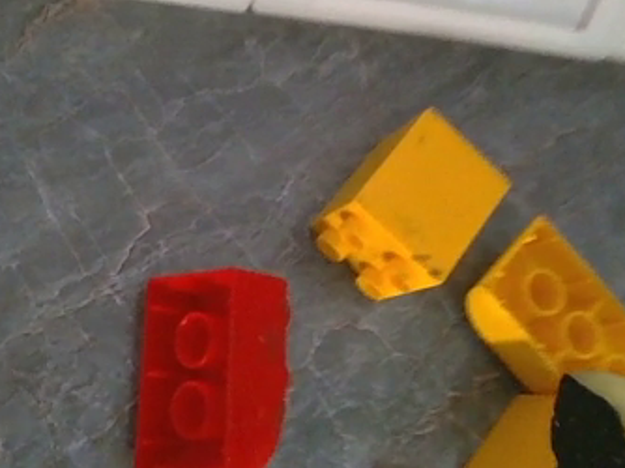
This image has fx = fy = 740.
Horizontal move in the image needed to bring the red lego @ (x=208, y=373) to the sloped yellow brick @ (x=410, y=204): right.
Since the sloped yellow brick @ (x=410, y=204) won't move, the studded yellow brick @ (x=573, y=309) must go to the left in the image to meet it.
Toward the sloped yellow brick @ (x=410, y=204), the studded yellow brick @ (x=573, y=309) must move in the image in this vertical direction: up.
